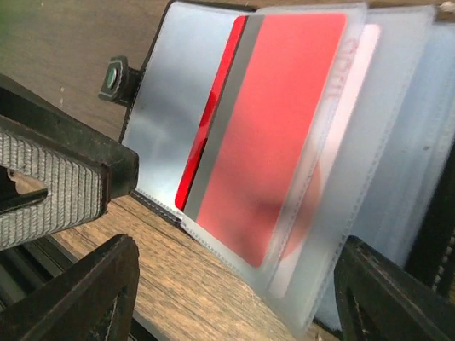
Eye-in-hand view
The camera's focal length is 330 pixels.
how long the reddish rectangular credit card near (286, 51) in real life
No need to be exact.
3in

